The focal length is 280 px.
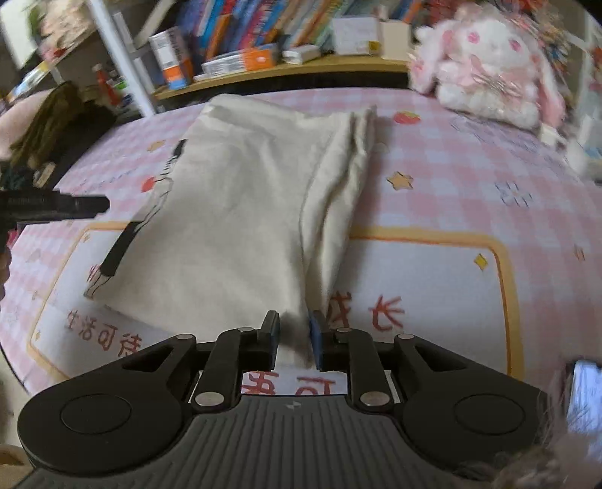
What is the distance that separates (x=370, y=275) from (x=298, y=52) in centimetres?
43.0

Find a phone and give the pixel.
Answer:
(583, 395)

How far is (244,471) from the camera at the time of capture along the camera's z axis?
37 millimetres

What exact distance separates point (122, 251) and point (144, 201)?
0.086m

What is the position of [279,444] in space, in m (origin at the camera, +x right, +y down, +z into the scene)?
(-0.002, 0.037, 0.044)

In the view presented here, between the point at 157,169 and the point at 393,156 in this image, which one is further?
the point at 157,169

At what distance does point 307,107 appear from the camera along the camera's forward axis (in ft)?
1.263

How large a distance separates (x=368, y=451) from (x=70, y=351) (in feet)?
0.999

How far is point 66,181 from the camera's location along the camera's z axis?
48.8 centimetres

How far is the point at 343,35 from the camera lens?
38.4cm

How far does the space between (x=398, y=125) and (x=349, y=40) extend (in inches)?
9.06

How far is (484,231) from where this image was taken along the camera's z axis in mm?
200

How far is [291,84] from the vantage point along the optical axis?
1.530ft

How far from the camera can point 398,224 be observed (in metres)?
0.223

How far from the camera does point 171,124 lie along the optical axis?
47.7 centimetres

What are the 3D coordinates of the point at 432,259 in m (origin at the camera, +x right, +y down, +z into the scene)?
(0.108, 0.007, 0.197)

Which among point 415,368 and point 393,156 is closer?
point 415,368

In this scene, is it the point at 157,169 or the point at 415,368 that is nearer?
the point at 415,368
